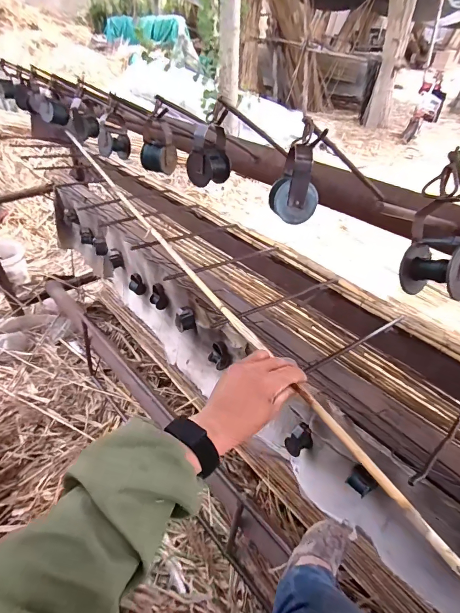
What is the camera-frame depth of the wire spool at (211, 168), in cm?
50.2
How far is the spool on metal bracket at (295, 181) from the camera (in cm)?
38.1
